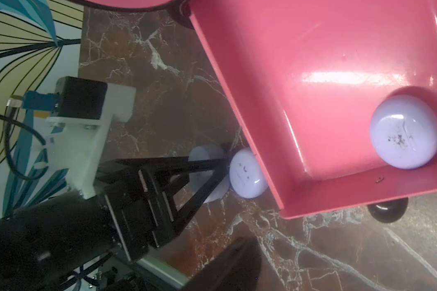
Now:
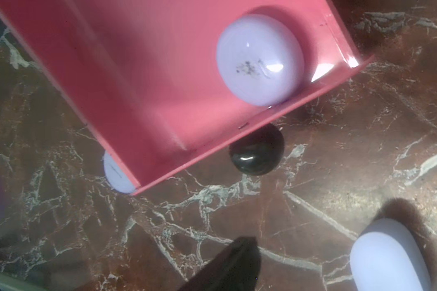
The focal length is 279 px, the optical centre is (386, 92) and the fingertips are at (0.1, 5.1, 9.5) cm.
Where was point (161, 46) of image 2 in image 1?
[317, 98]
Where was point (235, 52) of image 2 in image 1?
[390, 126]
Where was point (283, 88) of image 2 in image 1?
[422, 158]
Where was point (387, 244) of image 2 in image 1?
out of view
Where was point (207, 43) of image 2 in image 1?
[356, 103]
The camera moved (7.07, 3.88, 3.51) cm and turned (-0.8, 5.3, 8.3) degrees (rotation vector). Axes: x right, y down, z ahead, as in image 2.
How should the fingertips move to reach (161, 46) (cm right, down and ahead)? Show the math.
Match in image 1: (317, 98)
Lens distortion: small
Corrected for the turn = (317, 98) rotated by (0.8, -5.3, -8.3) degrees = (290, 106)
Disparity in x = 290 - 161 = 129 px
Pixels from centre = 290 - 386 = -96 px
Depth = (focal length × move right - pixels from centre × move ahead) / disparity = (279 × 7.07 - (-96) × 3.51) / 129 = (1972.53 - (-336.96)) / 129 = 2309.49 / 129 = 17.9 cm
Right of the camera ≈ -14.5 cm
Down from the camera ≈ -2.7 cm
From the fingertips = (right, down, depth) - fingertips = (-14.5, -2.7, 17.9) - (0.1, 5.1, 9.5) = (-14.6, -7.8, 8.4) cm
Between the fingers? no
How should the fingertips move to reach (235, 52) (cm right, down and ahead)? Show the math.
Match in image 1: (390, 126)
Lens distortion: small
Corrected for the turn = (390, 126) rotated by (0.8, -5.3, -8.3) degrees = (369, 123)
Disparity in x = 369 - 235 = 134 px
Pixels from centre = 369 - 386 = -17 px
Depth = (focal length × move right - pixels from centre × move ahead) / disparity = (279 × 7.07 - (-17) × 3.51) / 134 = (1972.53 - (-59.67)) / 134 = 2032.2 / 134 = 15.2 cm
Right of the camera ≈ -8.3 cm
Down from the camera ≈ -2.0 cm
From the fingertips = (right, down, depth) - fingertips = (-8.3, -2.0, 15.2) - (0.1, 5.1, 9.5) = (-8.4, -7.1, 5.7) cm
Between the fingers? no
